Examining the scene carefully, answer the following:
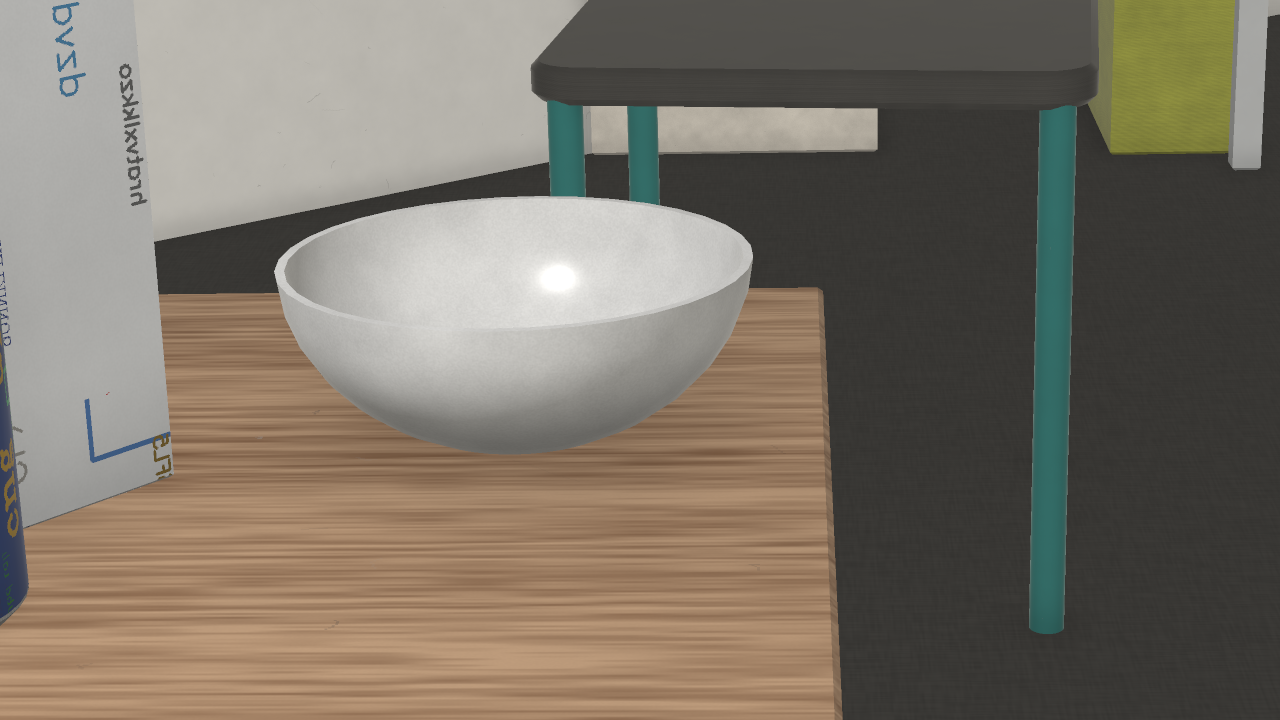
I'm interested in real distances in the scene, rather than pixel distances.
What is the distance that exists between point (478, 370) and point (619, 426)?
5.8 cm

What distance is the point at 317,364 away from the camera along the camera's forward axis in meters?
0.82

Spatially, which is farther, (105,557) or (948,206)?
(948,206)

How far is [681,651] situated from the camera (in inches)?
27.25

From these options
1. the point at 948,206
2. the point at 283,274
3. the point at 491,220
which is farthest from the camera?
the point at 948,206

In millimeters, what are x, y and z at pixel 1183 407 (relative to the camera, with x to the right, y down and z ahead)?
(536, 47, 2698)

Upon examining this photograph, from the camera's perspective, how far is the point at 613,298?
2.963ft

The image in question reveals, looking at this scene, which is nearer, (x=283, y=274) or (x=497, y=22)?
(x=283, y=274)

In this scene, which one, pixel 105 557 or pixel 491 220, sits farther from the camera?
pixel 491 220

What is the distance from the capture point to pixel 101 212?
781mm

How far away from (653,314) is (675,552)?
0.07 m

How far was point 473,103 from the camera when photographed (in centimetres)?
359.8

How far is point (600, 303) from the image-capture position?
0.91 m

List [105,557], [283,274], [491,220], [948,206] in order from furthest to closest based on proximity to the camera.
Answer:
[948,206] → [491,220] → [283,274] → [105,557]

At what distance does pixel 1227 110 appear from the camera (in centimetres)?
362.1

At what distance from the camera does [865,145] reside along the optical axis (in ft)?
12.12

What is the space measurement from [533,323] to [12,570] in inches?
9.46

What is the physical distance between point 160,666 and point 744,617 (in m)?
0.15

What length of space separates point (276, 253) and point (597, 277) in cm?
243.6

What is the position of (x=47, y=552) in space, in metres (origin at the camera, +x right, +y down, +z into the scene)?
(-0.166, 0.054, 0.766)

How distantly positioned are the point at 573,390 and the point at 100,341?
0.450ft

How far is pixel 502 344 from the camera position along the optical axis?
77.7 centimetres

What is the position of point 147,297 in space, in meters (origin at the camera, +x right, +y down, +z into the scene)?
(-0.144, -0.018, 0.800)
